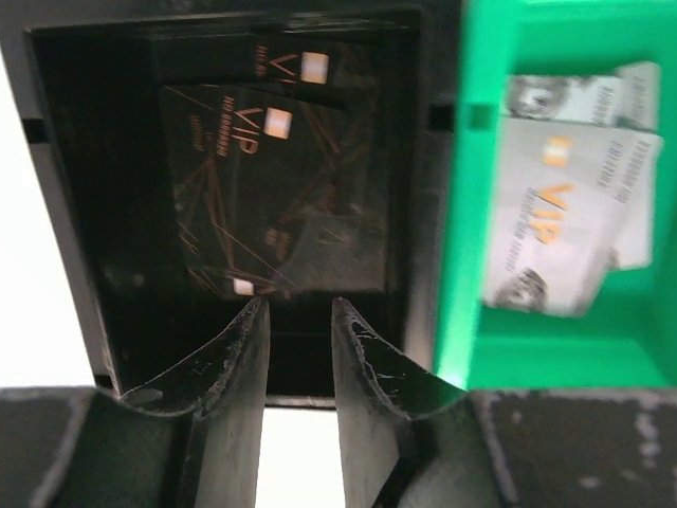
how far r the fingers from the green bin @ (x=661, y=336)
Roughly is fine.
17 centimeters

